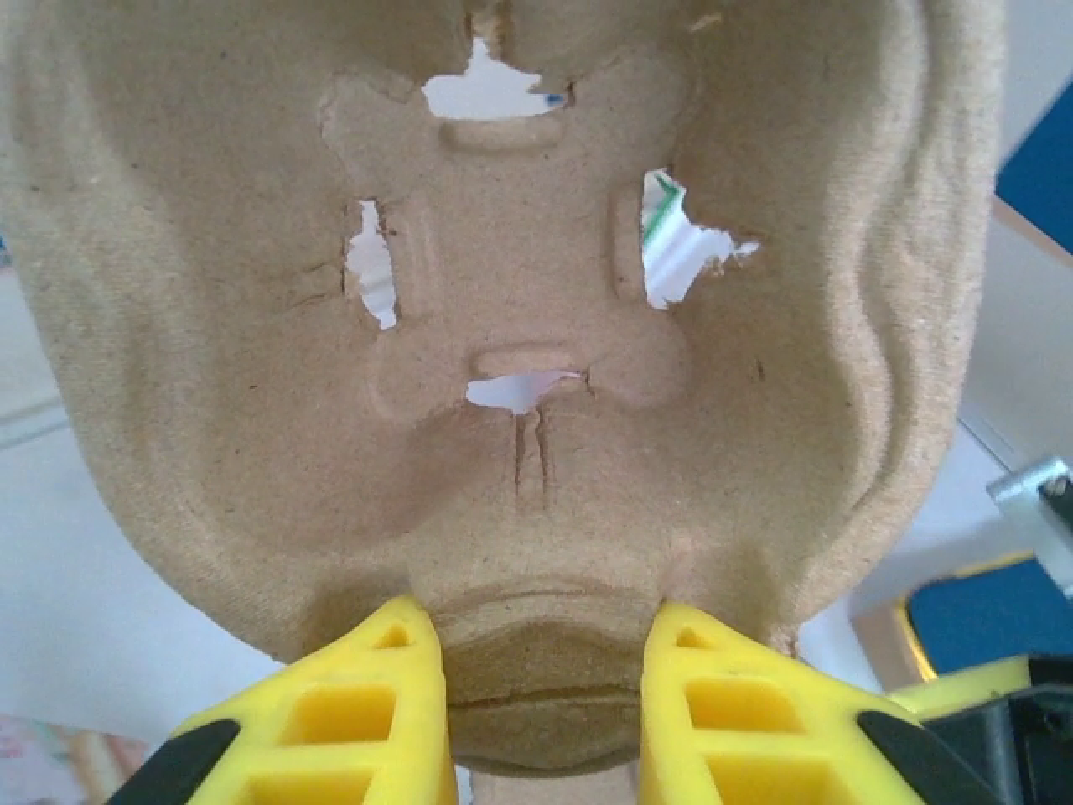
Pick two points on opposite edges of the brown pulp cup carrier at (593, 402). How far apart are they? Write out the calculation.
Physical size ≈ 10.4 cm
Edges: (66, 402), (958, 402)
Apparent size = 958 − 66 = 892 px
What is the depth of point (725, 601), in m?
0.092
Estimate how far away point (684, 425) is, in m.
0.108
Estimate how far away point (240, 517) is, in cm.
8.6
